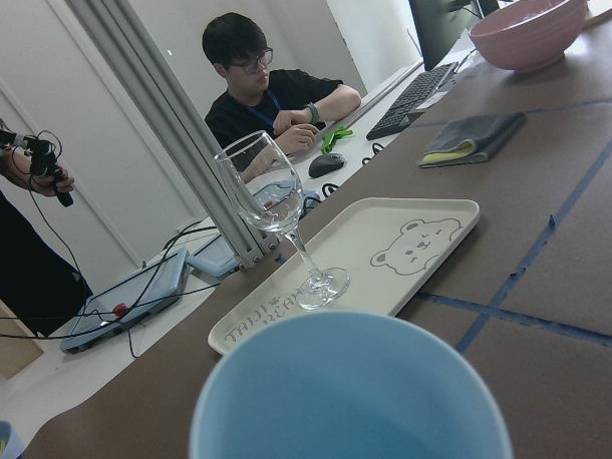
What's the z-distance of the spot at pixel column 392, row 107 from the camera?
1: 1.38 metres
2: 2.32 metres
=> 1: 1.38 metres
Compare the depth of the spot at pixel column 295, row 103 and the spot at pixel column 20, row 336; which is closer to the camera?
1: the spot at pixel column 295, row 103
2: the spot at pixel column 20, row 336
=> 2: the spot at pixel column 20, row 336
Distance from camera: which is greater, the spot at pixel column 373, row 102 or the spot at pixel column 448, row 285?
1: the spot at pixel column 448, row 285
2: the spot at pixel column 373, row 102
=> 2: the spot at pixel column 373, row 102
